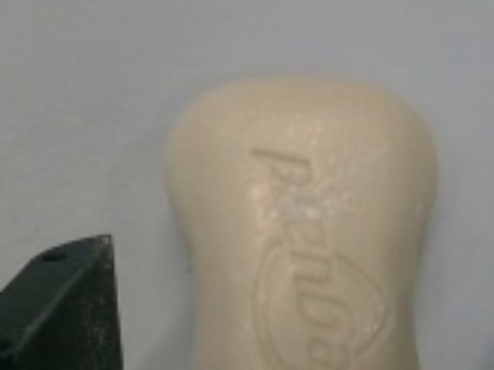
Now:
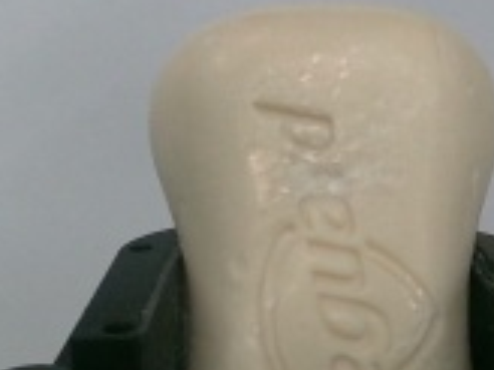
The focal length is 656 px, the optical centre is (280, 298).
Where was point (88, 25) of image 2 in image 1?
out of view
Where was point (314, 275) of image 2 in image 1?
moved
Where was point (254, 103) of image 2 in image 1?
moved
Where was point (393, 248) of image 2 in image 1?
moved
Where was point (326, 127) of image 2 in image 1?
moved
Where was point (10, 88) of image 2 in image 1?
out of view
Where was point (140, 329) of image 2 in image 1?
on the gripper
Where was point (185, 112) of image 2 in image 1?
moved
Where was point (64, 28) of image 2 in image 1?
out of view
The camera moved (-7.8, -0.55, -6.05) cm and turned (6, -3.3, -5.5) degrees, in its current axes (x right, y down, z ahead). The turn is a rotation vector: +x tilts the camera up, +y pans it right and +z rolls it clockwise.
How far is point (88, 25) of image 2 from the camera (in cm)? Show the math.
Same point in image 1: out of view, so can't triangulate
Depth by eye: about 22.9 cm
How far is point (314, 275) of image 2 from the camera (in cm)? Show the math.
Same point in image 1: it moved, so can't triangulate
Depth by eye: about 8.0 cm
